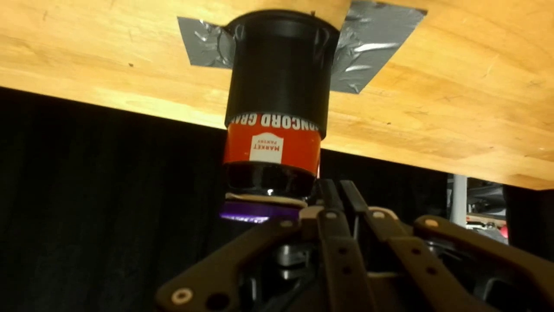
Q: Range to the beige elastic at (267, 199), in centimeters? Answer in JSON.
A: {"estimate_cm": 20.4}
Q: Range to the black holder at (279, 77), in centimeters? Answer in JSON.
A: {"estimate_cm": 21.8}
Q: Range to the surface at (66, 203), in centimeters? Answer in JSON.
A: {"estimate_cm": 55.0}
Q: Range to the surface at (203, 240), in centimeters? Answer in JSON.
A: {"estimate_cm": 61.1}
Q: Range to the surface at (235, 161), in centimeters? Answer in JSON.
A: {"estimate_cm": 21.0}
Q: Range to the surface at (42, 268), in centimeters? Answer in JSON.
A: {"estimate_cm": 52.9}
